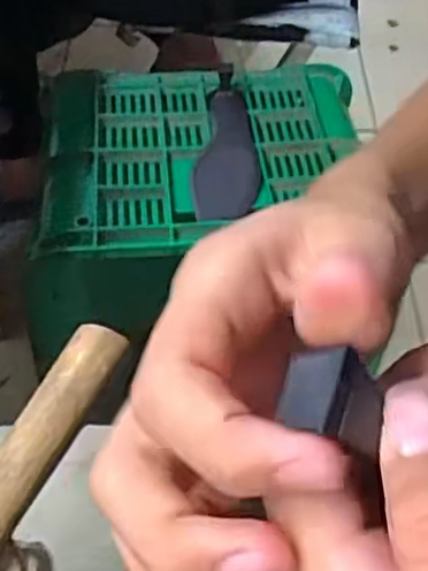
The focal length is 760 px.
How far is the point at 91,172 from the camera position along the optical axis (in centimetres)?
80.5

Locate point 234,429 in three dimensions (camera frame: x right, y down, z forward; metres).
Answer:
(0.004, 0.028, 0.156)

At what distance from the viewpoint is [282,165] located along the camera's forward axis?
2.826 feet

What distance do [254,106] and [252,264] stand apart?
0.74 m

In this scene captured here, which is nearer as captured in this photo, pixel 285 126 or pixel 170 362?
pixel 170 362

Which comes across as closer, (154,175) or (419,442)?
(419,442)

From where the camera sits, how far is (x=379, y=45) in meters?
1.96

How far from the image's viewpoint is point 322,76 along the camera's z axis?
0.95 meters

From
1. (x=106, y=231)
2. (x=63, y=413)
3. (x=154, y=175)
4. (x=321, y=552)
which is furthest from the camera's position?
(x=154, y=175)

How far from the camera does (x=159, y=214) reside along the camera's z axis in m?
0.82

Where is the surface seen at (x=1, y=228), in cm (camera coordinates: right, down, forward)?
(-33.3, -9.2, 120.3)

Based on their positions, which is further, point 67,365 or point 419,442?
point 67,365

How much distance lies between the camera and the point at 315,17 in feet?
3.17

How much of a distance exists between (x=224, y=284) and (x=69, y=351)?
0.20 metres

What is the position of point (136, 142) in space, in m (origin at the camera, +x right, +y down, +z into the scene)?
(-0.092, -0.170, 0.882)

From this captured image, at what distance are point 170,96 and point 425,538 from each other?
0.83m

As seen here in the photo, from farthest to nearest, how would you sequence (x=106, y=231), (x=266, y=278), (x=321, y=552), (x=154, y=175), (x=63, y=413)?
(x=154, y=175)
(x=106, y=231)
(x=63, y=413)
(x=266, y=278)
(x=321, y=552)

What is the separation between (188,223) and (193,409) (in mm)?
621

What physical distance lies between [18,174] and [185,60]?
32.3 cm

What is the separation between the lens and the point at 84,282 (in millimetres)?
922

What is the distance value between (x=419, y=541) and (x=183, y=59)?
1.13m

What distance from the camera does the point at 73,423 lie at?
0.36 m

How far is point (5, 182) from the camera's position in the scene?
1.11 metres
